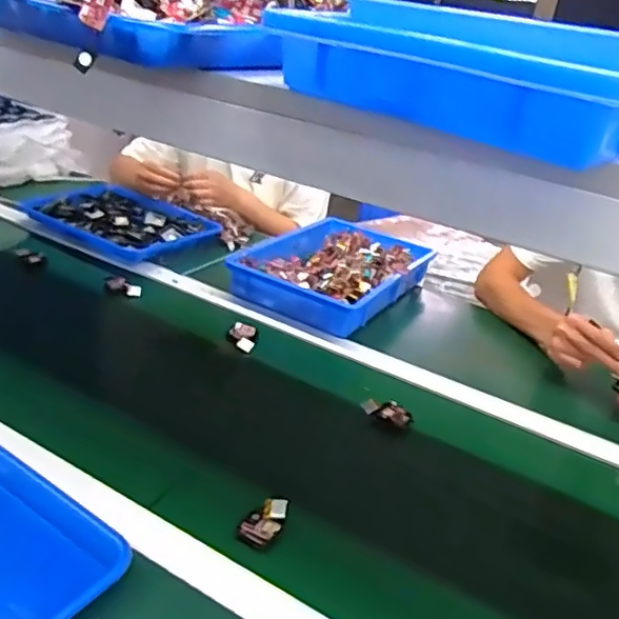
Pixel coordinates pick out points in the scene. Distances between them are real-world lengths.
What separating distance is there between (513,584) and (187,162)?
3.517 ft

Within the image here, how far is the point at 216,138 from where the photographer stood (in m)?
0.453

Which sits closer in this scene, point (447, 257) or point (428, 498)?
point (428, 498)

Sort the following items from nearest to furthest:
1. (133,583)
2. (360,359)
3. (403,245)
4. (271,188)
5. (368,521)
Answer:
(133,583), (368,521), (360,359), (403,245), (271,188)

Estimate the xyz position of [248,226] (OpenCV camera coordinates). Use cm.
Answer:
(-12.1, -16.5, 126.6)

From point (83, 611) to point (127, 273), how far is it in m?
0.611

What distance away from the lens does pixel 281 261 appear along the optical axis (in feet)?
3.643

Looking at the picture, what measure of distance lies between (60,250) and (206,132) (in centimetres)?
69.2

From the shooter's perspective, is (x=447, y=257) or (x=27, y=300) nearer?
(x=27, y=300)

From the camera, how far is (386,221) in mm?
2684

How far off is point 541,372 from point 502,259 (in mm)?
213

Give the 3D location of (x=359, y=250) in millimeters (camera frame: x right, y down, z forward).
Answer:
(88, -104, 1107)

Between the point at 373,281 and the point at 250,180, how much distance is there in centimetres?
44.0

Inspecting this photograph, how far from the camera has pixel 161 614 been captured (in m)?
0.504

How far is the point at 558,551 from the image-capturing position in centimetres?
85.0

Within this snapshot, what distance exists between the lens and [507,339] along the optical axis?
1087 millimetres

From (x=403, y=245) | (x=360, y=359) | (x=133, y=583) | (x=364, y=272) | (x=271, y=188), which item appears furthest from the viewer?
(x=271, y=188)

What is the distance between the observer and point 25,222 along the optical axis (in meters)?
1.170

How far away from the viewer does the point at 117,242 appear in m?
1.098

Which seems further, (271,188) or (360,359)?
(271,188)

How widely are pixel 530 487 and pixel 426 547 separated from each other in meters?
0.156

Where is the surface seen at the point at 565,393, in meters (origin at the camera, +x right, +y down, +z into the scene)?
(0.397, 0.130, 0.979)

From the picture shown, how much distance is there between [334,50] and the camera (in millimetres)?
343
